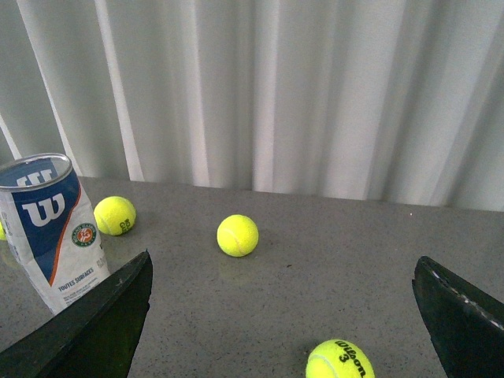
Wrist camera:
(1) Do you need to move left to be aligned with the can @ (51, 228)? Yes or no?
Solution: yes
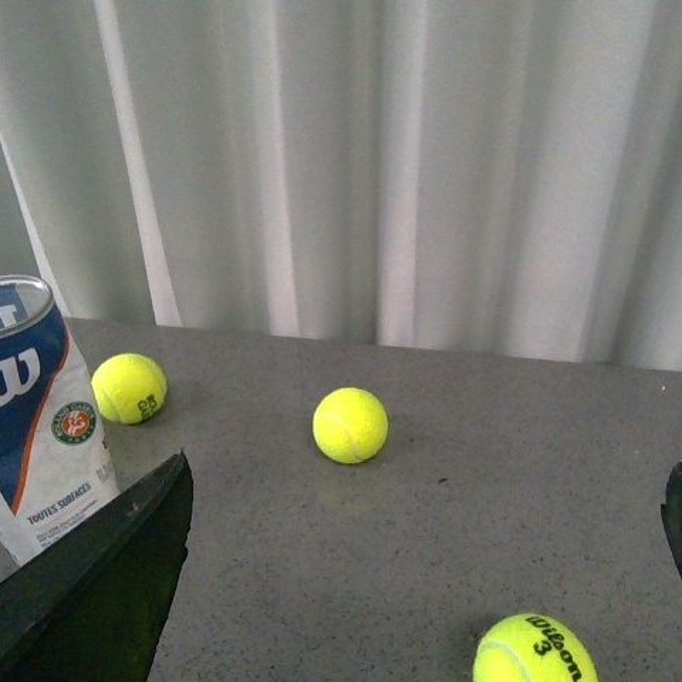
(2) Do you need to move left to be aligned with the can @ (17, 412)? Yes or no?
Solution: yes
